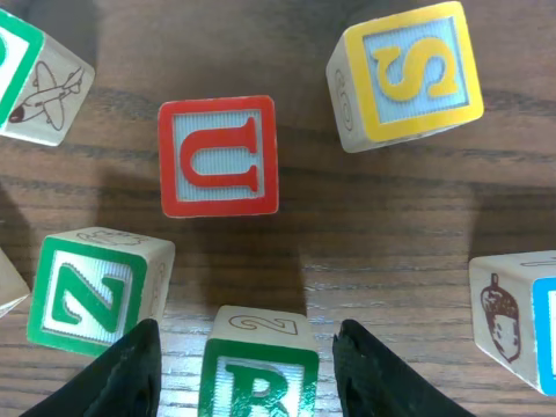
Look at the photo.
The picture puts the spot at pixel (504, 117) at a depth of 12.8 cm.
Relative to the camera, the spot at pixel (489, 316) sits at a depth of 12.0 cm.
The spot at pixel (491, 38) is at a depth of 12.7 cm.
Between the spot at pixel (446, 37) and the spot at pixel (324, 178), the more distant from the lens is the spot at pixel (324, 178).
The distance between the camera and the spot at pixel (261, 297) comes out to 12.7 cm.
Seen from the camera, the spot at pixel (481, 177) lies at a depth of 12.8 cm.
